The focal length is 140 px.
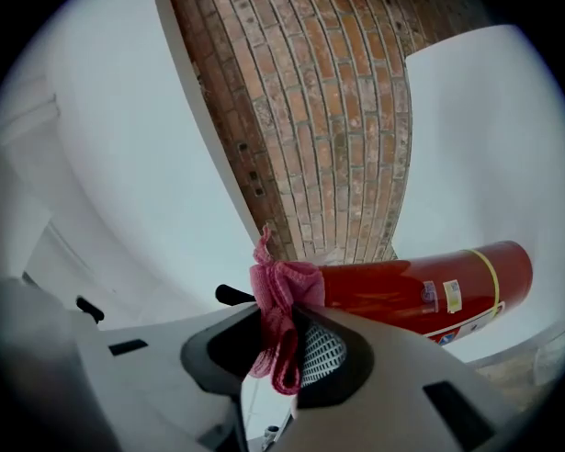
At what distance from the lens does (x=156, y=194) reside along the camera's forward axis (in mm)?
519

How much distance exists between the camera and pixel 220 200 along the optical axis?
1.629 feet

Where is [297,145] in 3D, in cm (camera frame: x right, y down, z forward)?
(5.3, -29.1, 46.7)

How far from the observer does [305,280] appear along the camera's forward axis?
0.342 ft

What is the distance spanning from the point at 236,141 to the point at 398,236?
829 mm

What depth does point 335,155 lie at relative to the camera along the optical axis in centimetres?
46.3

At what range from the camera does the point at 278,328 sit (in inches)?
3.48

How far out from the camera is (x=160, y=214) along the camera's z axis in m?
0.601

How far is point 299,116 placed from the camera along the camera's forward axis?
0.402m

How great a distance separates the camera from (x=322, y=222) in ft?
2.161

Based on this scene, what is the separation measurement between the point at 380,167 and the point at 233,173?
1.948 feet

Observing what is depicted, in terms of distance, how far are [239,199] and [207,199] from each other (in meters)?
0.127

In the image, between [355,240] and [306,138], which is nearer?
[306,138]

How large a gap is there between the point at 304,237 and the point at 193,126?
0.673 m

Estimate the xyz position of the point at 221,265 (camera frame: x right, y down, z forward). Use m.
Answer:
(-0.373, 0.237, 0.791)

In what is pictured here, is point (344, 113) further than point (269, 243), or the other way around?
point (269, 243)

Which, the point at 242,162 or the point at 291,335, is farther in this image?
the point at 242,162

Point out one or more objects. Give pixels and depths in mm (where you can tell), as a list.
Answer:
- red cylinder (421, 281)
- cloth (277, 305): 95 mm
